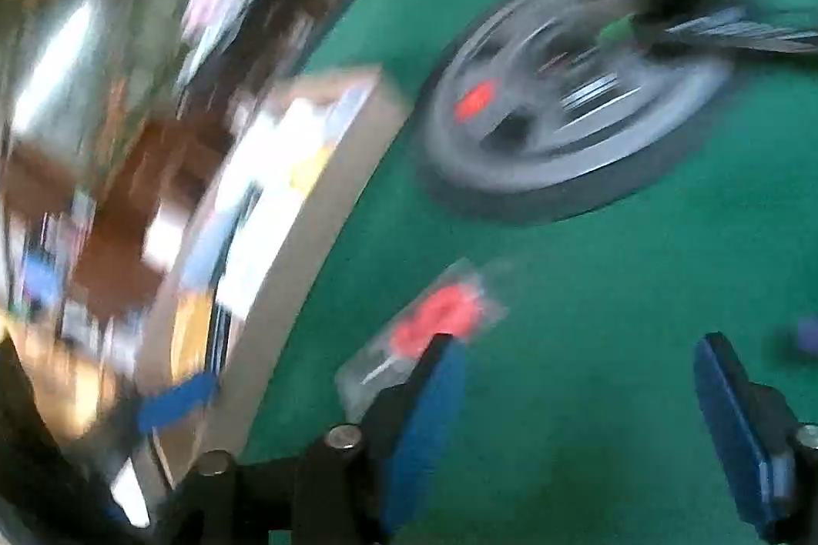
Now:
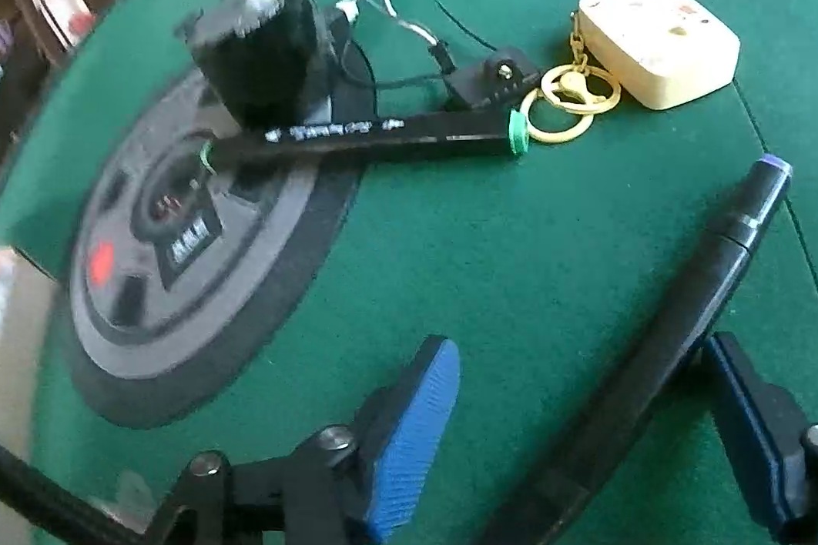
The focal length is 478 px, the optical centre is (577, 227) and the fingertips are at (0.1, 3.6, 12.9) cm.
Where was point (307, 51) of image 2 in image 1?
out of view
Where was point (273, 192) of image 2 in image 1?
[682, 69]
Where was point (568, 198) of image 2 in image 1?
out of view
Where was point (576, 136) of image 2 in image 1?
out of view
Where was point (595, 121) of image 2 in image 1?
out of view
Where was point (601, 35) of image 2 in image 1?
out of view
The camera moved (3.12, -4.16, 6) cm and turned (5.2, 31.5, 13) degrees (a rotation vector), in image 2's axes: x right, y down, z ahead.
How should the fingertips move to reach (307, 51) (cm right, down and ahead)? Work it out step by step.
Same point in image 1: out of view, so can't triangulate
Estimated depth ~ 17.3 cm
Right of the camera ~ -11.7 cm
Down from the camera ~ -7.6 cm
From the fingertips = (right, down, depth) - fingertips = (-11.7, -7.6, 17.3) - (0.1, 3.6, 12.9) = (-11.8, -11.2, 4.4) cm
Between the fingers? no
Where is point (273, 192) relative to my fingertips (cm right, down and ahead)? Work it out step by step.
Same point in image 1: (682, 69)
Lens distortion: too large to triangulate
Estimated depth ~ 16.7 cm
Right of the camera ~ -12.5 cm
Down from the camera ~ -1.4 cm
From the fingertips = (right, down, depth) - fingertips = (-12.5, -1.4, 16.7) - (0.1, 3.6, 12.9) = (-12.6, -5.0, 3.8) cm
Between the fingers? no
